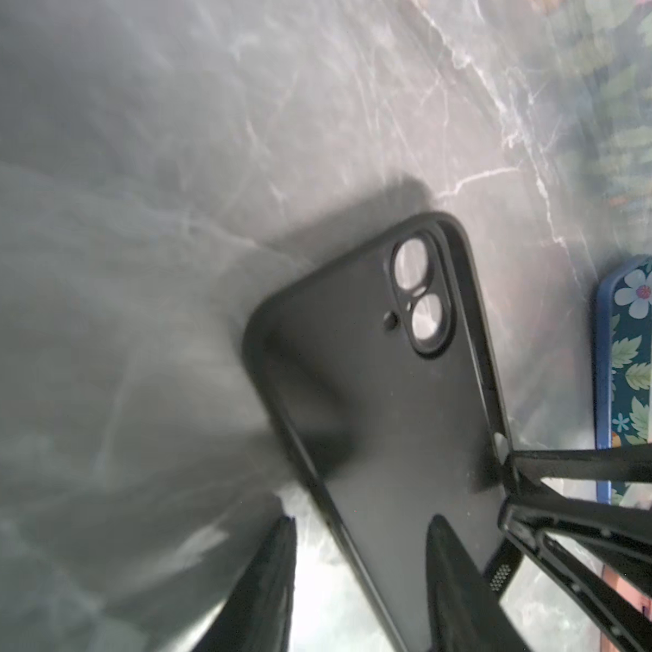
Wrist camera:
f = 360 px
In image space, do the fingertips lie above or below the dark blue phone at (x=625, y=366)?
Below

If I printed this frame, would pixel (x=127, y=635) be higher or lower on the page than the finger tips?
Lower

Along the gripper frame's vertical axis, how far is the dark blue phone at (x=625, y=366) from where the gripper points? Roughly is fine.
Down by 0.03 m

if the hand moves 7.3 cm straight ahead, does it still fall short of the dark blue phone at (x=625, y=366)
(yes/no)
Yes

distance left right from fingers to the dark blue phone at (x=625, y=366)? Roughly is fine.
Right by 0.16 m

